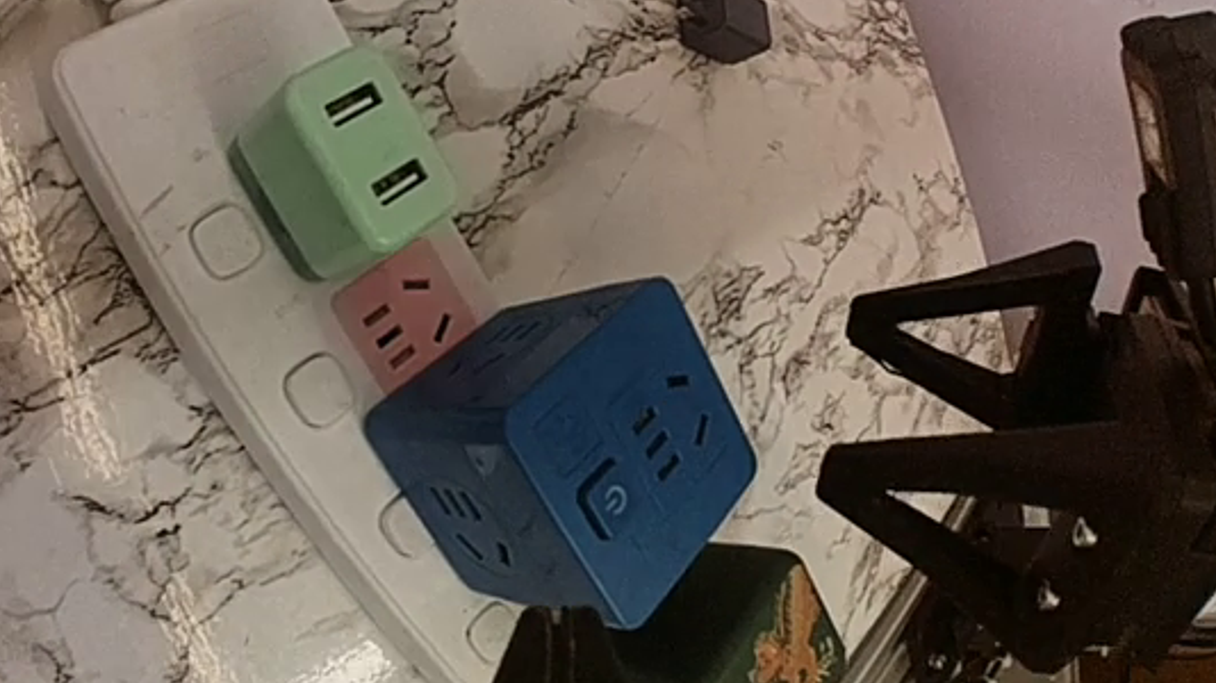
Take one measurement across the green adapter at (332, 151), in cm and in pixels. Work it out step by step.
True span ≈ 3.9 cm
Edge pixels: (290, 80), (392, 252)
Span in pixels = √((392 - 290)² + (252 - 80)²) = 200 px
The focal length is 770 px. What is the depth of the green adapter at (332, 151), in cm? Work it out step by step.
Depth = focal length × true span / span in pixels = 770 × 3.9 / 200 = 15.0 cm
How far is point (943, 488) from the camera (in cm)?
14.5
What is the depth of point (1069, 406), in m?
0.196
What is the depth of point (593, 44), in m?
0.303
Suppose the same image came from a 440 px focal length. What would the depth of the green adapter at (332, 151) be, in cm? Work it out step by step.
Depth = focal length × true span / span in pixels = 440 × 3.9 / 200 = 8.6 cm
